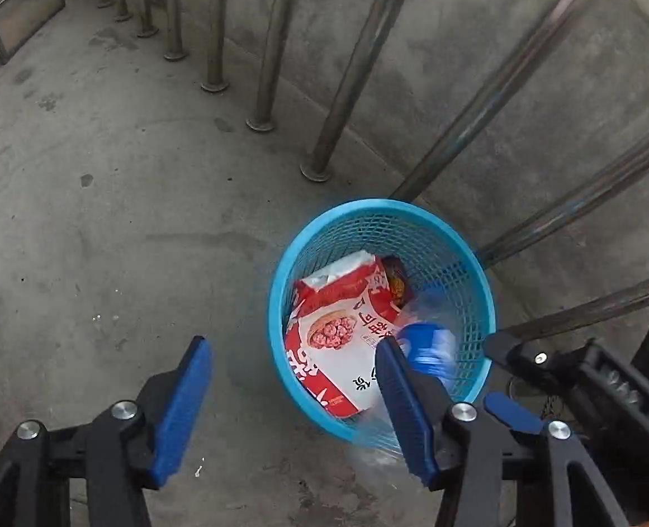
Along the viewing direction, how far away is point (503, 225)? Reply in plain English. The photo places point (503, 225) at a depth of 54.6 cm.
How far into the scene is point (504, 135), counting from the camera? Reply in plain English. Point (504, 135) appears at a camera distance of 43.4 cm.
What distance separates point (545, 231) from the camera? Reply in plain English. Seen from the camera, point (545, 231) lies at a depth of 34.6 cm.
